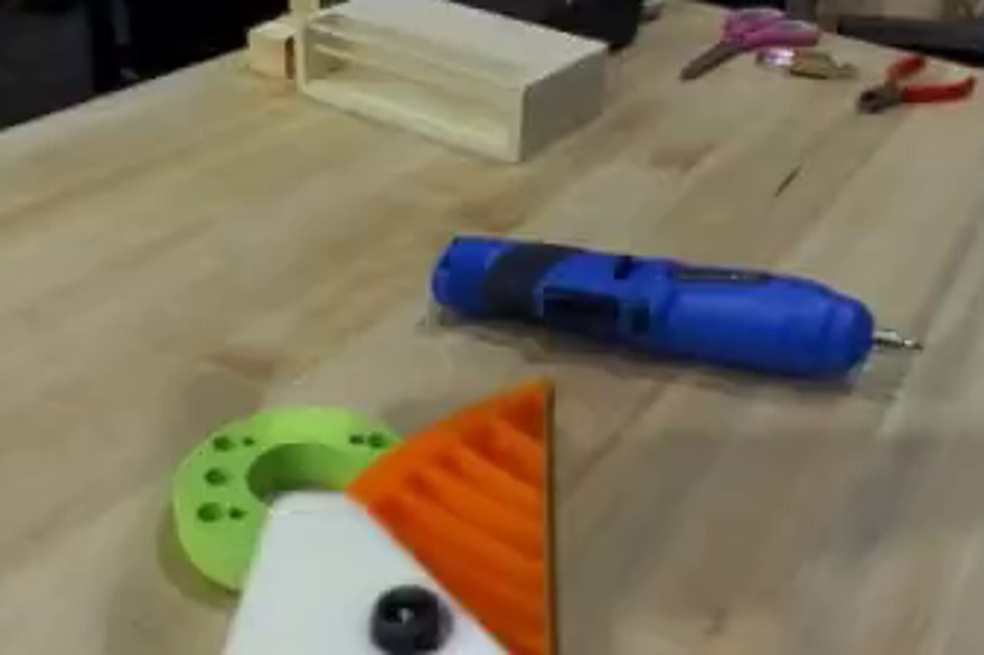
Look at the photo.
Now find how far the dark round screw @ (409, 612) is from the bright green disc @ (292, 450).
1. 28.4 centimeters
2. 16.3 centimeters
1
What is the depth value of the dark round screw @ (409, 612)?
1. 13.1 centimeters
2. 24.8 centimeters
1
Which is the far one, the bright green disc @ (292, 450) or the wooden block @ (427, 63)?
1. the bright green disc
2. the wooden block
2
